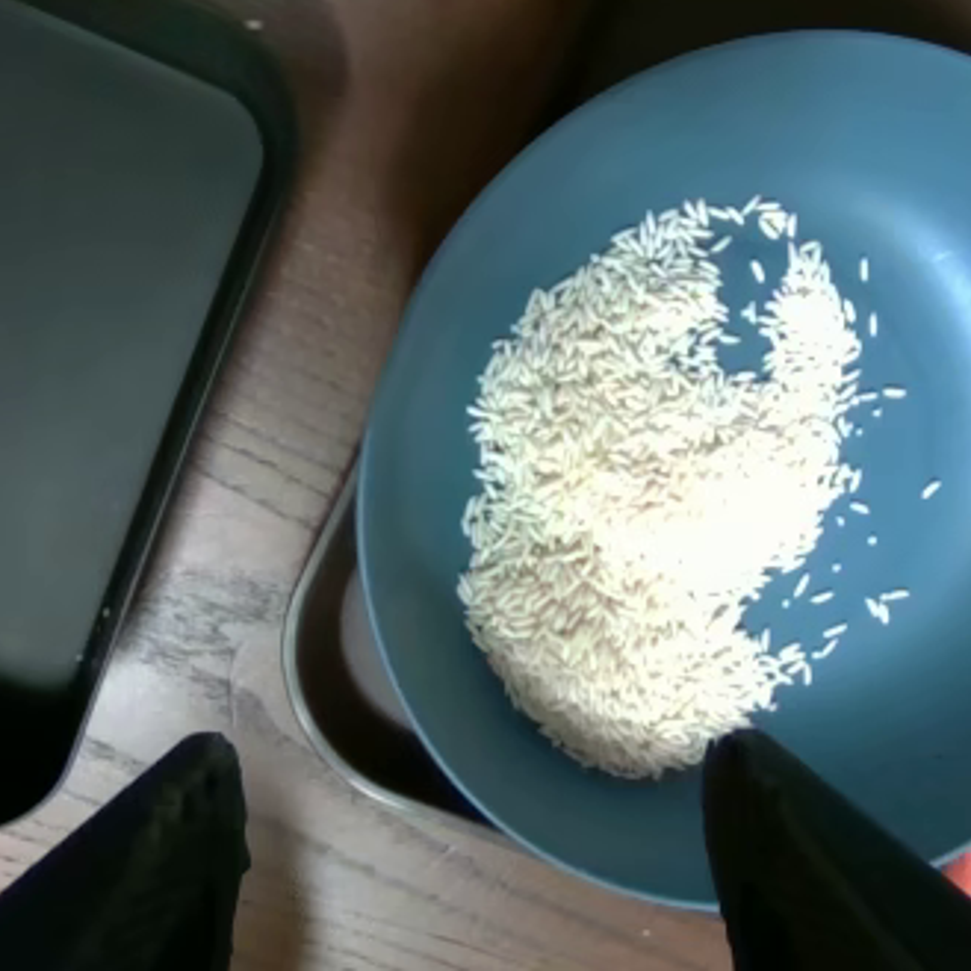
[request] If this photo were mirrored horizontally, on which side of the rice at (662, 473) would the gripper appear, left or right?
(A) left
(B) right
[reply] B
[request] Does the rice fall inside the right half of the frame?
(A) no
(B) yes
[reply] B
